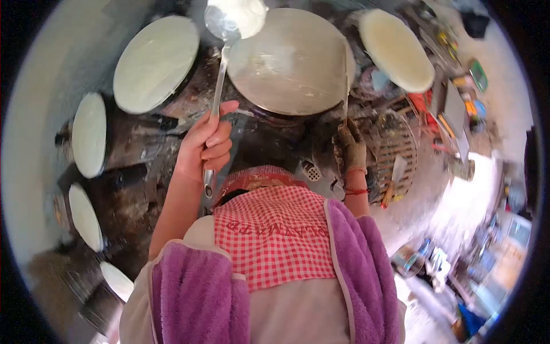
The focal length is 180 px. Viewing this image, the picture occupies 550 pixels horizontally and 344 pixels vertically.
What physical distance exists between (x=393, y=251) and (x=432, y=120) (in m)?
1.553

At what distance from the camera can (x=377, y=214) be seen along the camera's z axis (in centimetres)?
142.6

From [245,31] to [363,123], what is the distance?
488 mm

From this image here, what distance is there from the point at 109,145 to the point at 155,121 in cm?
30.9

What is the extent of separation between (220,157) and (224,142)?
0.023m

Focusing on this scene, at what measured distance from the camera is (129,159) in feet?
2.216

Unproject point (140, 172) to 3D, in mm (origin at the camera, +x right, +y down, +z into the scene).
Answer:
(-807, 11, 879)

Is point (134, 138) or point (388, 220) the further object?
point (388, 220)

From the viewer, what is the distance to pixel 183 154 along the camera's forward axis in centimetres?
25.2

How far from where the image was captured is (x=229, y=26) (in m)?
0.227

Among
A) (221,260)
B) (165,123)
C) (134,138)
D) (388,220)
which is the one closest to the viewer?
(221,260)

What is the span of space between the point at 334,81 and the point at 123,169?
107.3 centimetres

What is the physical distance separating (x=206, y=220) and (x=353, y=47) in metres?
0.848

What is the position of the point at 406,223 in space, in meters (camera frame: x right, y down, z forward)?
(1.538, 0.600, 1.475)

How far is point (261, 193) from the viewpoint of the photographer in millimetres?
355

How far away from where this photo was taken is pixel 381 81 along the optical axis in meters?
0.550

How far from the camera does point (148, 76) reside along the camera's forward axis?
0.394 m

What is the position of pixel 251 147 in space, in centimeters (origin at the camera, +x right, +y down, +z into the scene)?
(-13.2, -16.1, 124.3)

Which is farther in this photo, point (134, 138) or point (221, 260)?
point (134, 138)

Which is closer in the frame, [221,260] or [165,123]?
[221,260]

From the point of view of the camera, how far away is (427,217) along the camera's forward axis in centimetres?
153.6

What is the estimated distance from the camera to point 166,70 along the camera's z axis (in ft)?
1.332

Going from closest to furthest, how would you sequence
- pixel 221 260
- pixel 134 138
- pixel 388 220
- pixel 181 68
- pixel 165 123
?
1. pixel 221 260
2. pixel 181 68
3. pixel 134 138
4. pixel 165 123
5. pixel 388 220
